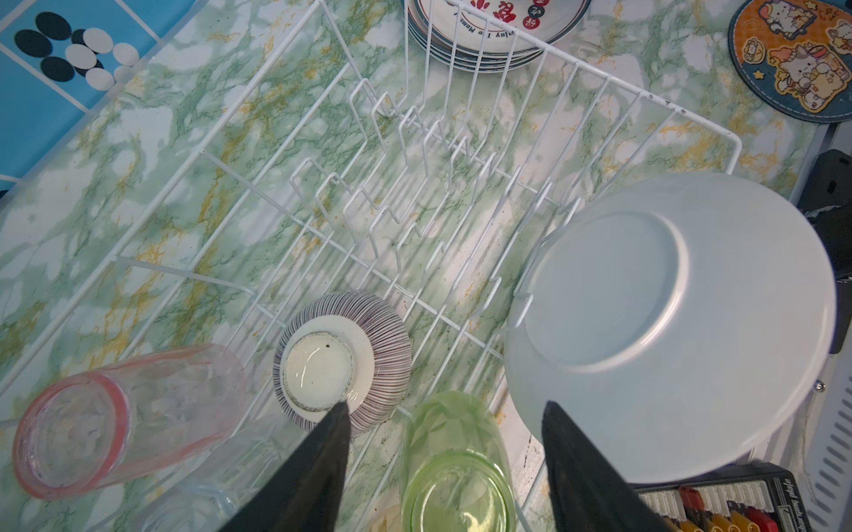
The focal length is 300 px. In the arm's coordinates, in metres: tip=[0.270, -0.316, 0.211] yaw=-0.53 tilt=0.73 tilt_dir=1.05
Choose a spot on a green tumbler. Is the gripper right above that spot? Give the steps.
Green tumbler: at (454, 483)
Where the gripper would land: (444, 363)
Gap right in the picture ≈ 0.004 m
Gap up in the picture ≈ -0.051 m
Picture right, in the arm's axes = (cos(yaw), sin(yaw)) = (cos(-0.53), sin(-0.53)) = (0.863, -0.506)
Picture up, in the arm's axes = (-sin(yaw), cos(yaw)) = (0.506, 0.863)
Move = gap right × picture right + gap up × picture up = 0.004 × (0.863, -0.506) + (-0.051) × (0.506, 0.863) = (-0.022, -0.046) m
Goal = tip + move = (0.270, -0.316) + (-0.022, -0.046) = (0.248, -0.362) m
Distance to move = √((-0.022)² + (-0.046)²) = 0.051 m
Lined up (within 0.02 m)? 0.051 ≥ 0.02, so no
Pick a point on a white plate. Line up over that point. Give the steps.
White plate: at (672, 335)
Where the gripper would land: (444, 363)
Gap right in the picture ≈ 0.112 m
Gap up in the picture ≈ 0.023 m
Picture right, in the arm's axes = (cos(yaw), sin(yaw)) = (cos(-0.53), sin(-0.53)) = (0.863, -0.506)
Picture up, in the arm's axes = (-sin(yaw), cos(yaw)) = (0.506, 0.863)
Move = gap right × picture right + gap up × picture up = 0.112 × (0.863, -0.506) + 0.023 × (0.506, 0.863) = (0.108, -0.037) m
Goal = tip + move = (0.270, -0.316) + (0.108, -0.037) = (0.378, -0.353) m
Distance to move = √(0.108² + (-0.037)²) = 0.114 m
Lined up to begin with (within 0.02 m)? 0.114 ≥ 0.02, so no
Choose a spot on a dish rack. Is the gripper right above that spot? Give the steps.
Dish rack: at (406, 200)
Where the gripper would land: (444, 363)
Gap right in the picture ≈ -0.040 m
Gap up in the picture ≈ 0.155 m
Picture right, in the arm's axes = (cos(yaw), sin(yaw)) = (cos(-0.53), sin(-0.53)) = (0.863, -0.506)
Picture up, in the arm's axes = (-sin(yaw), cos(yaw)) = (0.506, 0.863)
Move = gap right × picture right + gap up × picture up = -0.040 × (0.863, -0.506) + 0.155 × (0.506, 0.863) = (0.044, 0.154) m
Goal = tip + move = (0.270, -0.316) + (0.044, 0.154) = (0.314, -0.162) m
Distance to move = √(0.044² + 0.154²) = 0.160 m
Lined up (within 0.02 m)? 0.160 ≥ 0.02, so no
